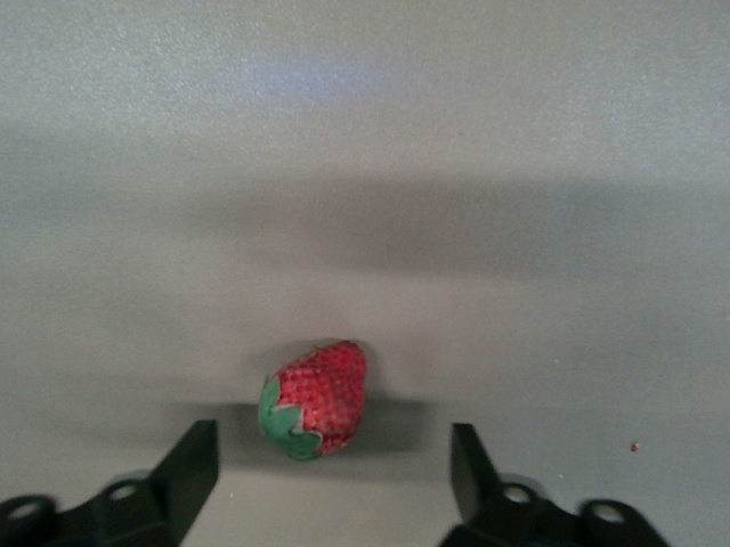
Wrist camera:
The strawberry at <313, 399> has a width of 0.036 m.
